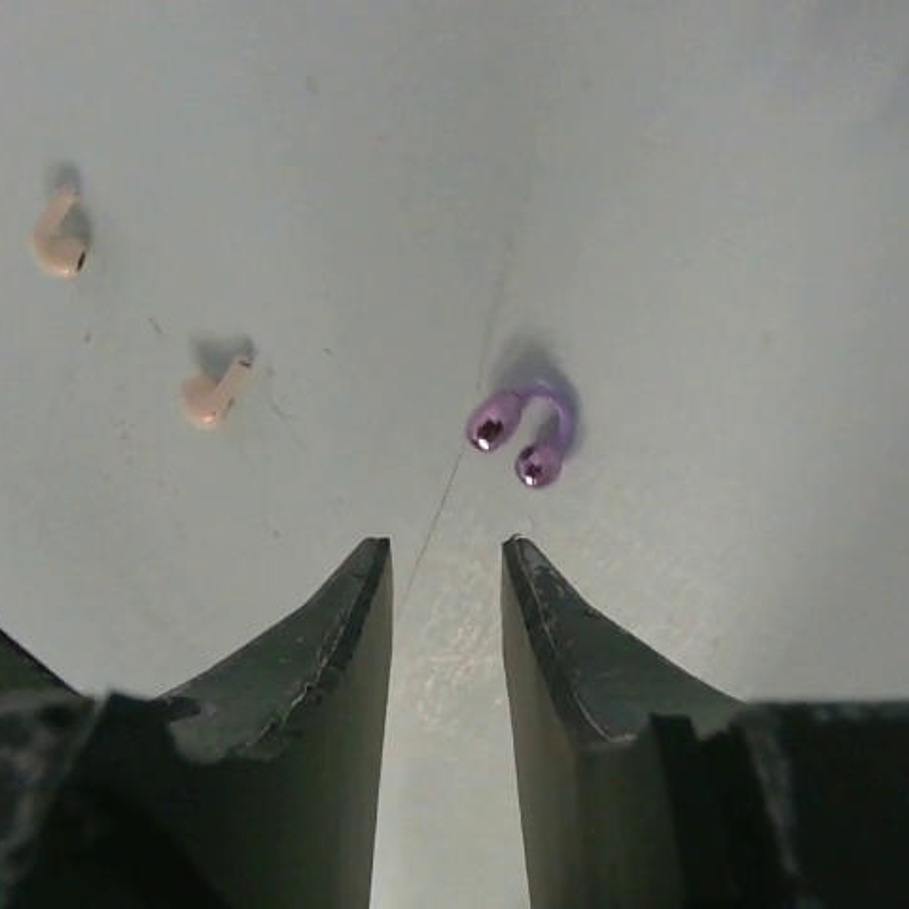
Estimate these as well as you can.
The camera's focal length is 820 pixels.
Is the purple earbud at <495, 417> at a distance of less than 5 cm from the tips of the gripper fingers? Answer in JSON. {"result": false}
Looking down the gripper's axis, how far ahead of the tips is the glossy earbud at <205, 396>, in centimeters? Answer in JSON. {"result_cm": 10.6}
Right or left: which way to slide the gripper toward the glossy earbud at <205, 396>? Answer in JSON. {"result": "left"}
